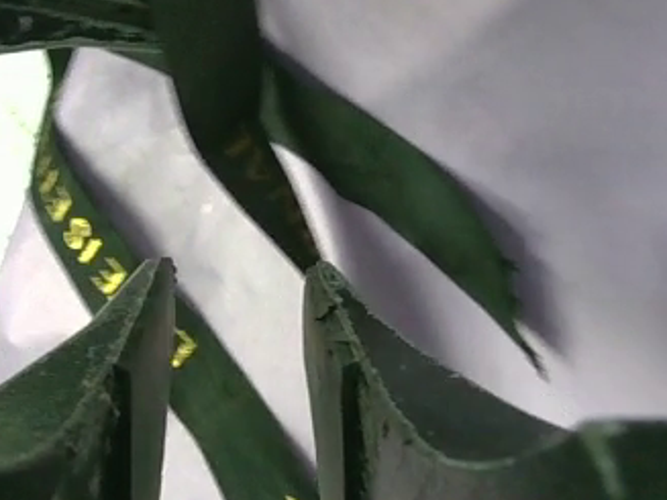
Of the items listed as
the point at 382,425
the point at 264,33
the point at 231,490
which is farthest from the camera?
the point at 231,490

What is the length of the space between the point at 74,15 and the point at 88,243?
0.261ft

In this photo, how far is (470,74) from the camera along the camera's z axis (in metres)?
0.14

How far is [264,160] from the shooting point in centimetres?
18.7

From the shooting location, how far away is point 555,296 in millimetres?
154

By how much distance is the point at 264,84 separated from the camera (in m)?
0.18

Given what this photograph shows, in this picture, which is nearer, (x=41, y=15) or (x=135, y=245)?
(x=41, y=15)

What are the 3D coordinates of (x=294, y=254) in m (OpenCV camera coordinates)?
(-0.010, 0.001, 0.190)

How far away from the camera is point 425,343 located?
7.15 inches

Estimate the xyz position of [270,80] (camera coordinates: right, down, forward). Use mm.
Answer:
(-14, -38, 178)

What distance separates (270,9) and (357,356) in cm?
9.3

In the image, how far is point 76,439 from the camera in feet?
0.23

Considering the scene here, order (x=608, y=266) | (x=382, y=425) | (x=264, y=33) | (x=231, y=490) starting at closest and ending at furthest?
(x=382, y=425), (x=608, y=266), (x=264, y=33), (x=231, y=490)

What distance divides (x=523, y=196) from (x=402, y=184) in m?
0.03

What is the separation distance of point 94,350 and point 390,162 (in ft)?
0.28

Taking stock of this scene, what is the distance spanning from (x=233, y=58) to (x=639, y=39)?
89 millimetres

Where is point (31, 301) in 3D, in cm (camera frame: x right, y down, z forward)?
(-9.3, 1.6, 23.8)

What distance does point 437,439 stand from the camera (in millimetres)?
74

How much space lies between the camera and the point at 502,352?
170mm

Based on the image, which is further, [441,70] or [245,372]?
[245,372]

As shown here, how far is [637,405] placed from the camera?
150 millimetres

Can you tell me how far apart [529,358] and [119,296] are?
0.09 metres

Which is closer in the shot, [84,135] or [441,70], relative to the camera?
[441,70]
